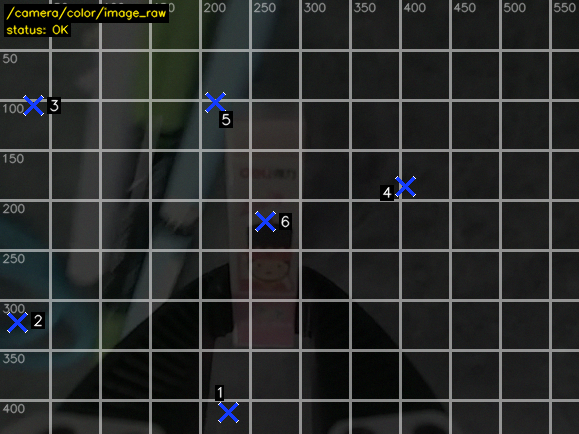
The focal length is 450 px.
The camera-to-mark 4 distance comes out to 0.15 m.
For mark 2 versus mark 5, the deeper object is mark 2.
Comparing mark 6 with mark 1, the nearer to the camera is mark 6.
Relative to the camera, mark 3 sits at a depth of 0.14 m.
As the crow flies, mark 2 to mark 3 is 0.09 m.
